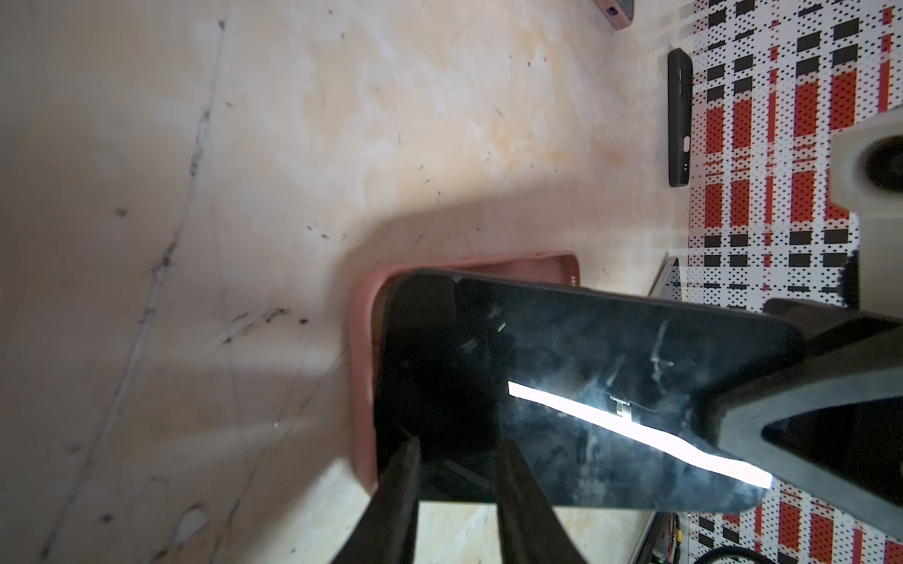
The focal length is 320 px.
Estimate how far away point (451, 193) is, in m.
0.128
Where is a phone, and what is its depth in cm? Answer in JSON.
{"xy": [481, 337], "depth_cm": 10.1}
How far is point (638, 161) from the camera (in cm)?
30.9
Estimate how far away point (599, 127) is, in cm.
23.6
